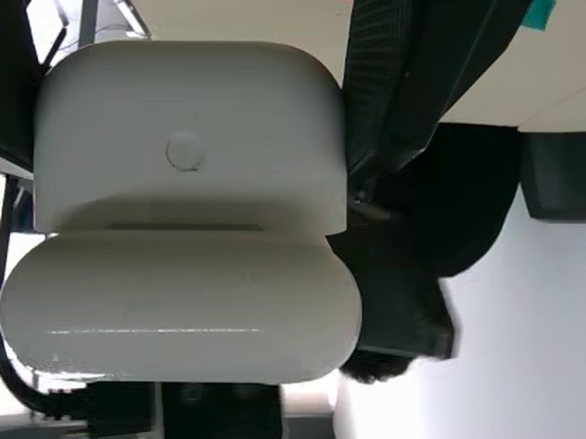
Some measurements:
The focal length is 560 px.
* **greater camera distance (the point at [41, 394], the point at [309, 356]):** point at [41, 394]
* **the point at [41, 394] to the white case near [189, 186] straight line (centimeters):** 13
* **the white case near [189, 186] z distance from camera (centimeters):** 8
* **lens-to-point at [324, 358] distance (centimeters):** 8
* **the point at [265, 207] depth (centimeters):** 9
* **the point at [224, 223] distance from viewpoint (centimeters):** 8
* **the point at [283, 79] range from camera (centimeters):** 8
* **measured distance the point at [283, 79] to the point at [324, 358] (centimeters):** 4
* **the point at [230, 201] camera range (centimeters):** 8
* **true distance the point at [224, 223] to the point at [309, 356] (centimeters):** 2
